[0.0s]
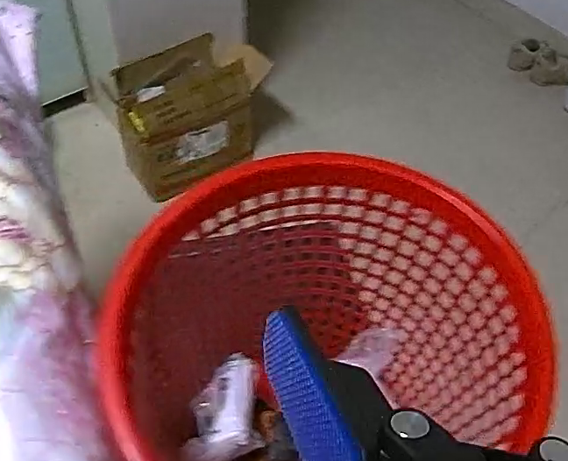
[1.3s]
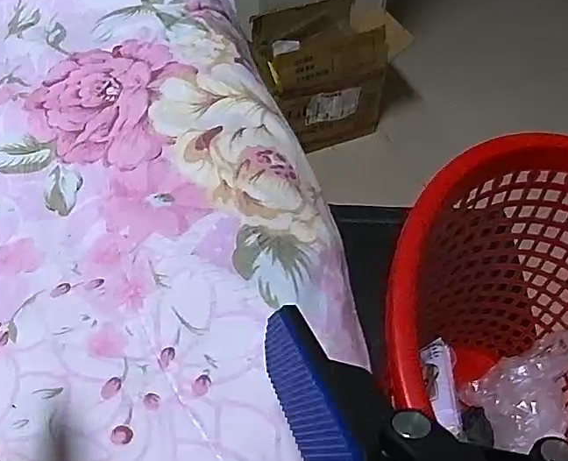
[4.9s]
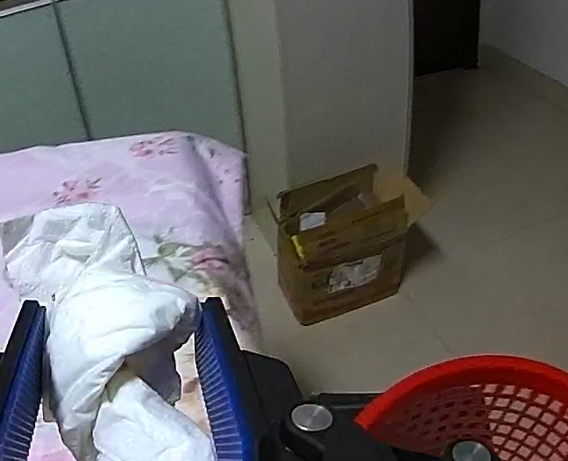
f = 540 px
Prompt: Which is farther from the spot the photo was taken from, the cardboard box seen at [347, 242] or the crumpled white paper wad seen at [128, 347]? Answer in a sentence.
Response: That's the cardboard box.

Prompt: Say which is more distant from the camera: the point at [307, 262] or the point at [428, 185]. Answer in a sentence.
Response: The point at [428, 185] is the more distant one.

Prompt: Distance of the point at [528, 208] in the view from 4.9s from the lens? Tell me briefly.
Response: Somewhere near 149.3 centimeters.

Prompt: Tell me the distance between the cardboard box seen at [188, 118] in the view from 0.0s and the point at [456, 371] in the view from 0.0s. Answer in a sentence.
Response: It comes to 86.1 centimeters.

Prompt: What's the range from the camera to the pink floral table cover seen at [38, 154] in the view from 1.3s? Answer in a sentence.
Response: It's about 20.1 centimeters away.

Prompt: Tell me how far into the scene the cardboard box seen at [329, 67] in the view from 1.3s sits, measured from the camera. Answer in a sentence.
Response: The depth is 100.3 centimeters.

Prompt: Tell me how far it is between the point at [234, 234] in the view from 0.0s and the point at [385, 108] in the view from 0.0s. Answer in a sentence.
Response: I'd say 118.9 centimeters.

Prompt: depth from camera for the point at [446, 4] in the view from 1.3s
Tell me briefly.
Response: Roughly 158.3 centimeters.

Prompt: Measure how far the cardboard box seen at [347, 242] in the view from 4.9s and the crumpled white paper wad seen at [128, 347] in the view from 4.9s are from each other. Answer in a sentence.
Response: That's roughly 102.7 centimeters.

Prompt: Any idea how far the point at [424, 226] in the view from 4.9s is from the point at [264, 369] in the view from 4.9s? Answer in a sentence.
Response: It comes to 141.9 centimeters.

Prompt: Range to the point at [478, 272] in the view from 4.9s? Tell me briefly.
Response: About 130.8 centimeters.

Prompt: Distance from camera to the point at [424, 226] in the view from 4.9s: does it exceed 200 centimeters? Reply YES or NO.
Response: NO.

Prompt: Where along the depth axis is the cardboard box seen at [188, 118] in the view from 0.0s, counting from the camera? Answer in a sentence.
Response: I'd estimate 104.8 centimeters.

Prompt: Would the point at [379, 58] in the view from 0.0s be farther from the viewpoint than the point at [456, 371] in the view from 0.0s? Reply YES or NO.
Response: YES.

